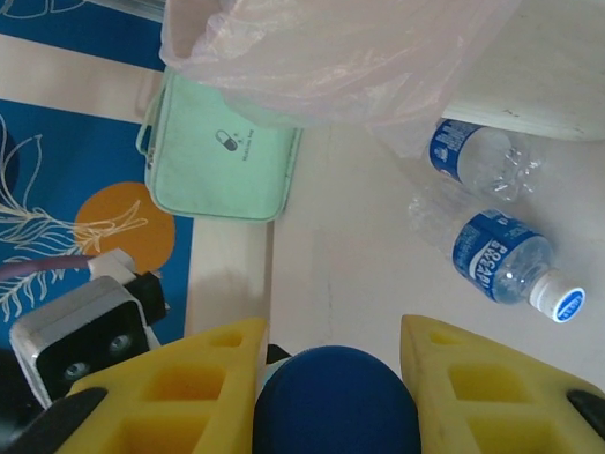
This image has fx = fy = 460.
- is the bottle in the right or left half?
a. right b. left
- a
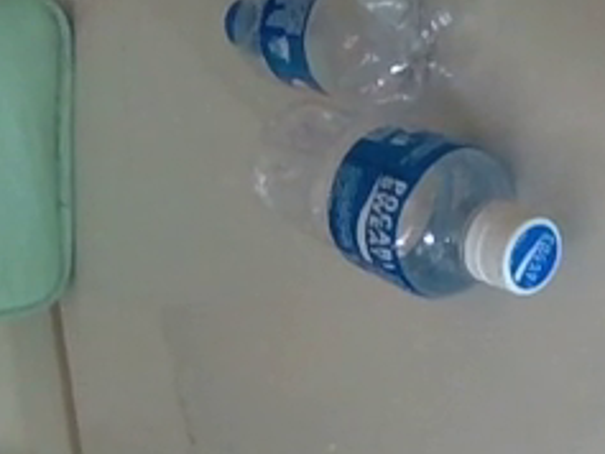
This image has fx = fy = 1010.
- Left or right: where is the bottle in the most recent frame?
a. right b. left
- a
